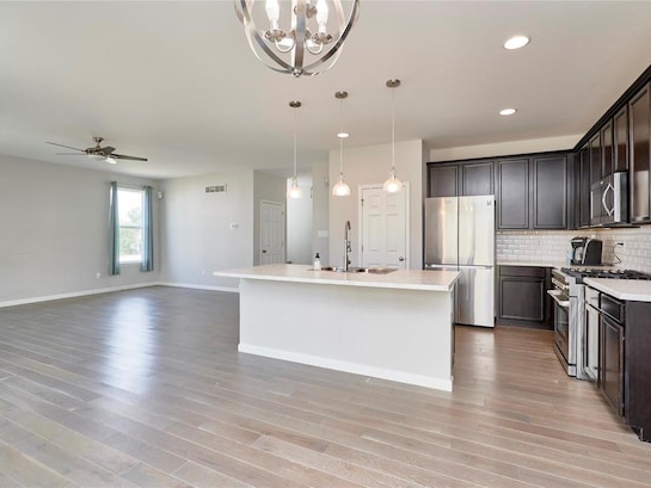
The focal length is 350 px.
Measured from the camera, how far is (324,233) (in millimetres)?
6641

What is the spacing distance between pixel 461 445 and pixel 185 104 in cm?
402

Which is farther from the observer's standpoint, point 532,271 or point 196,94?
point 532,271

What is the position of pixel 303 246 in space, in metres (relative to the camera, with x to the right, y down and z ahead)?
(-0.66, 0.07, 10.84)

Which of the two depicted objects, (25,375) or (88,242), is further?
(88,242)

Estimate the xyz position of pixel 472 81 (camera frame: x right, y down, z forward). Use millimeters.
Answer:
(1355, -1497, 3203)

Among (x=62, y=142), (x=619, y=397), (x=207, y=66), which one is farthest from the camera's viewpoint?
(x=62, y=142)

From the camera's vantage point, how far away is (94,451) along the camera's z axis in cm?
210

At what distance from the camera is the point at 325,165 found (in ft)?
21.9

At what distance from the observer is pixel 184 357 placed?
3.70m

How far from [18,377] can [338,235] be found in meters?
4.15

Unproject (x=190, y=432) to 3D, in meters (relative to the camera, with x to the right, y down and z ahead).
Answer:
(-0.88, 1.23, 2.29)

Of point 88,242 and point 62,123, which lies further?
point 88,242

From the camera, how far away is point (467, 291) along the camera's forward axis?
4.89 meters

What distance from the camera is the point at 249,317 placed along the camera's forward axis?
12.7 feet

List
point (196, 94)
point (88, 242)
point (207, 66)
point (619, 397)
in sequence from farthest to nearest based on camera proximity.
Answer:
point (88, 242)
point (196, 94)
point (207, 66)
point (619, 397)

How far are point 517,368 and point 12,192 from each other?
842cm

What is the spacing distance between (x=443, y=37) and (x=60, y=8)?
2.56m

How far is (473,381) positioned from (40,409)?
3429mm

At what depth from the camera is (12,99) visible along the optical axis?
3.73 metres

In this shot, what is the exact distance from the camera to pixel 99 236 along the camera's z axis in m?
7.81

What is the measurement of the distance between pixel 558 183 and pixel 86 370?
601 cm

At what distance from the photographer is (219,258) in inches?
328
